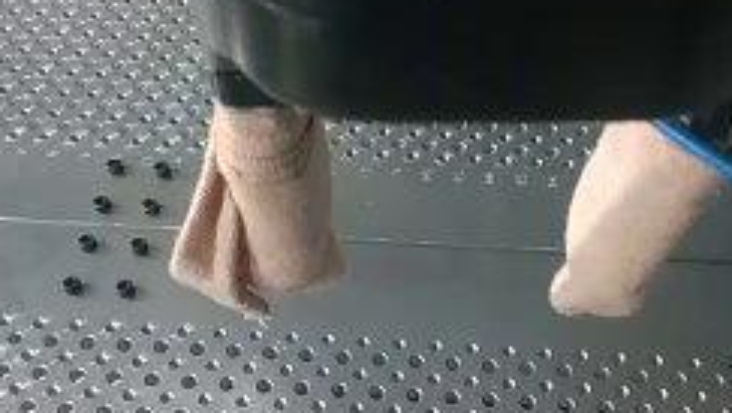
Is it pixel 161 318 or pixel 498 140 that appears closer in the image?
pixel 161 318

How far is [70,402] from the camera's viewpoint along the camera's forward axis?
0.48 m

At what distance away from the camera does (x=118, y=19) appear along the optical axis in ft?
2.22

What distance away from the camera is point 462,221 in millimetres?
553

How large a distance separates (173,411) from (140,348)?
4.4 centimetres

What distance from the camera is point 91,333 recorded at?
20.13 inches

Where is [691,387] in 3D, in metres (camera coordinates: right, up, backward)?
(0.172, -0.096, -0.480)

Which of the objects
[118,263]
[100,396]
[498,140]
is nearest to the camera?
[100,396]

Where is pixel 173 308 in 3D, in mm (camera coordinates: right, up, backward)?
(-108, -58, -519)

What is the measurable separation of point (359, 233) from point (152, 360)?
13.9 centimetres

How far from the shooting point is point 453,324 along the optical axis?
508mm

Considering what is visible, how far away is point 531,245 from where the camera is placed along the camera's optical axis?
0.54m

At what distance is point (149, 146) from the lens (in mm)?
599

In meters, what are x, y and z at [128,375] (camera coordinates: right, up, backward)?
(-0.127, -0.090, -0.494)

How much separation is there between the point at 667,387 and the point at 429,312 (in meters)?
0.13

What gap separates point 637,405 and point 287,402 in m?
0.18

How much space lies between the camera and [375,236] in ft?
1.80

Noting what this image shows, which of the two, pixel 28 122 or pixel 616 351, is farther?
pixel 28 122

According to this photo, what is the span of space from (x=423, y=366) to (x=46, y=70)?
1.132ft

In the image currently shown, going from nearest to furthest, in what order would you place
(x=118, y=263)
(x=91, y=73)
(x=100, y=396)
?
(x=100, y=396) < (x=118, y=263) < (x=91, y=73)

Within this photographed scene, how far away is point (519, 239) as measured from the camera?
54.4cm

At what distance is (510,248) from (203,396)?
19.5cm

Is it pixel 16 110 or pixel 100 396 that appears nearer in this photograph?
pixel 100 396
